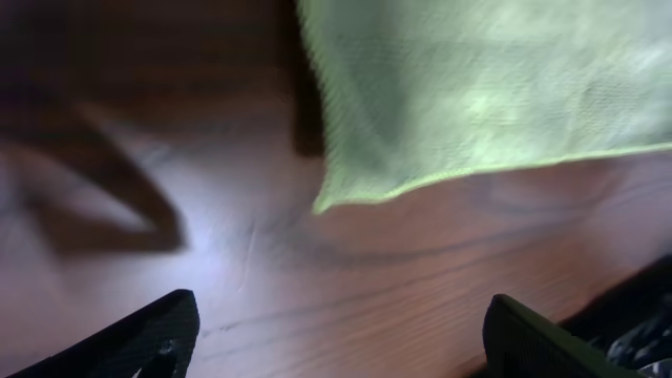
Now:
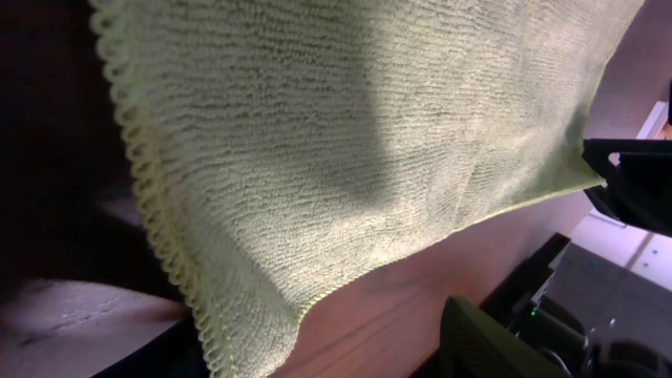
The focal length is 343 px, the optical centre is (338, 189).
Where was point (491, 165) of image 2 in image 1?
[612, 84]
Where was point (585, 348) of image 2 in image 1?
out of view
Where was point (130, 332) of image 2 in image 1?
[282, 153]
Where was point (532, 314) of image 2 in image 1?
out of view
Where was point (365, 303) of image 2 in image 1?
[470, 215]
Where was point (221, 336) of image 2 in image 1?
[344, 160]
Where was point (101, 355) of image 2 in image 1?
[264, 165]
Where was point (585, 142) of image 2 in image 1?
out of view
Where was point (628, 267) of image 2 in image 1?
out of view
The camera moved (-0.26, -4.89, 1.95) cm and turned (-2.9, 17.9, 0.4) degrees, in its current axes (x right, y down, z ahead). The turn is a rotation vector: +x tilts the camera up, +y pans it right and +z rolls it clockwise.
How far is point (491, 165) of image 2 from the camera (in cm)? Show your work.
In image 1: (612, 84)
Lens distortion: small
Corrected for the turn = (612, 84) rotated by (2.9, -17.9, -0.4) degrees = (470, 83)
Shift in y = 83 - 165 = -82 px
Pixels from centre = 83 - 189 = -106 px
Depth = (focal length * move down - pixels from centre * move ahead) / shift = (343 * (-4.89) - (-106) * 1.95) / (-82) = (-1677.27 - (-206.7)) / (-82) = -1470.57 / (-82) = 17.9 cm
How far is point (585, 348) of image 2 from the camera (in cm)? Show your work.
In image 1: out of view, so can't triangulate
Depth: about 33.9 cm
